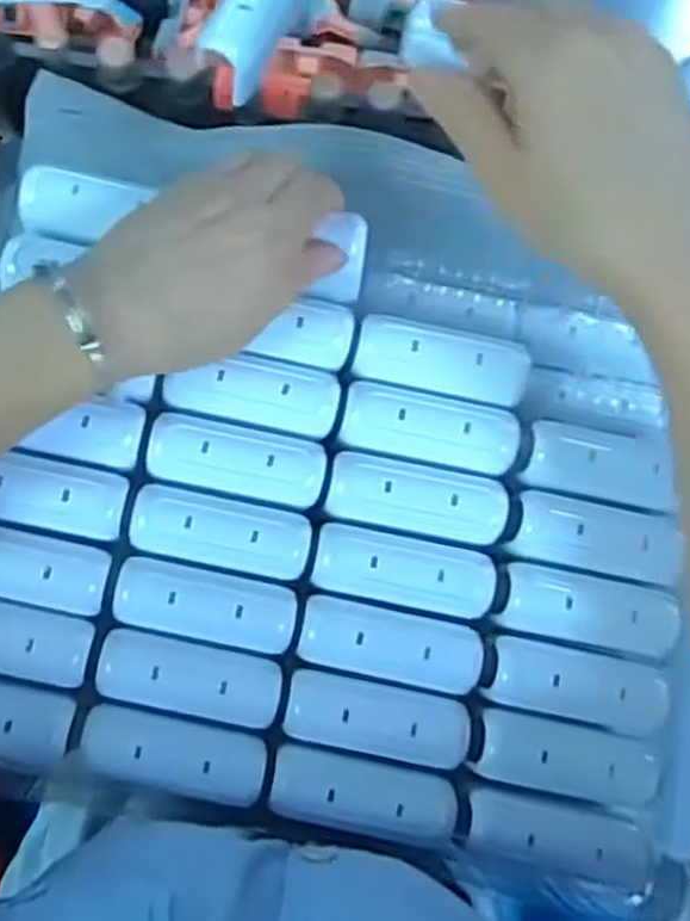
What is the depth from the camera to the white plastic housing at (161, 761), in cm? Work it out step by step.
Opposite edges: (82, 734), (264, 775)
Physical size parallel to the image plane ≈ 7.6 cm
Size in pixels = √((264 − 82)² + (775 − 734)²) = 187 px
Focal length ≈ 890 px
Distance from the camera = focal length × physical size ÷ size in pixels = 890 × 7.6 ÷ 187 = 36.2 cm
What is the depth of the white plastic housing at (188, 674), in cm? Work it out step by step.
Opposite edges: (99, 659), (279, 698)
Physical size parallel to the image plane ≈ 7.6 cm
Size in pixels = √((279 − 99)² + (698 − 659)²) = 184 px
Distance from the camera = focal length × physical size ÷ size in pixels = 890 × 7.6 ÷ 184 = 36.8 cm
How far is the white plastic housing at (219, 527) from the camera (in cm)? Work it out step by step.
Opposite edges: (132, 514), (310, 551)
Physical size parallel to the image plane ≈ 7.8 cm
Size in pixels = √((310 − 132)² + (551 − 514)²) = 182 px
Distance from the camera = focal length × physical size ÷ size in pixels = 890 × 7.8 ÷ 182 = 38.1 cm
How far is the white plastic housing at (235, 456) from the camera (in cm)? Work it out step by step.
Opposite edges: (148, 442), (324, 480)
Physical size parallel to the image plane ≈ 7.7 cm
Size in pixels = √((324 − 148)² + (480 − 442)²) = 180 px
Distance from the camera = focal length × physical size ÷ size in pixels = 890 × 7.7 ÷ 180 = 38.1 cm
